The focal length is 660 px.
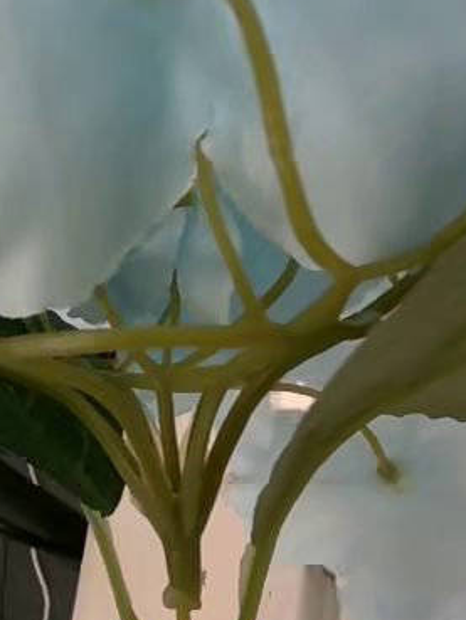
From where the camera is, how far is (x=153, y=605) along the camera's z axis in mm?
346

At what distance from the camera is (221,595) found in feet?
1.055

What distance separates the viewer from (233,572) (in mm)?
323

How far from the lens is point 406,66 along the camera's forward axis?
0.239 feet
